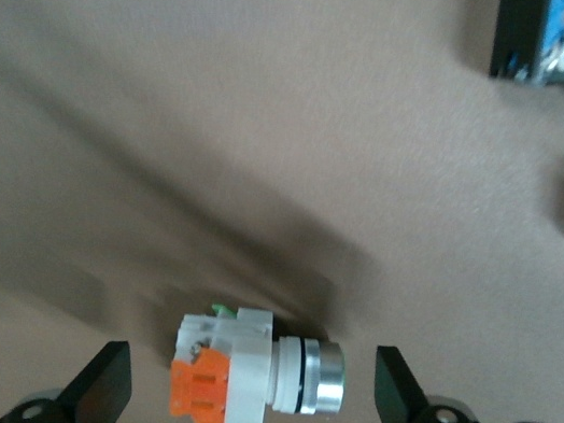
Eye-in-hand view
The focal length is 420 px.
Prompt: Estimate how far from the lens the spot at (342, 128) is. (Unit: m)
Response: 0.145 meters.

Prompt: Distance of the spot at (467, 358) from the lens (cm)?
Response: 17.7 centimeters.

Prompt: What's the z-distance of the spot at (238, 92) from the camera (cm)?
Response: 14.1 centimeters.

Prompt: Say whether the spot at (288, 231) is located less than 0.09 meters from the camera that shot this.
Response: No.

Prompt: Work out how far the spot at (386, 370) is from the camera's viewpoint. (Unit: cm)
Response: 13.6 centimeters.

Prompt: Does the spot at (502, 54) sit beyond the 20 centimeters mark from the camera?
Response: No.

